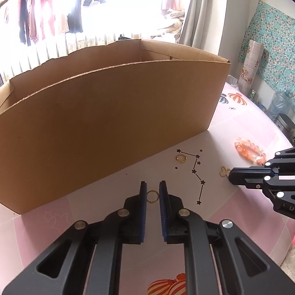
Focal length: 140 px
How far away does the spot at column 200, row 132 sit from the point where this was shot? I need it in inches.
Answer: Around 7.7 inches.
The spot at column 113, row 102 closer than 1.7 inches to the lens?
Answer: no
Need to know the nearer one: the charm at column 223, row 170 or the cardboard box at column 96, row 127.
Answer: It looks like the cardboard box is nearer.
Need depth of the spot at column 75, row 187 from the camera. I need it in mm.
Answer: Its depth is about 129 millimetres.
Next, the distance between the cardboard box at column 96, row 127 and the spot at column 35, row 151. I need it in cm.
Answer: Estimated: 4.9 centimetres.
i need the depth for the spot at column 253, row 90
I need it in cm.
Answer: Depth: 124.5 centimetres.
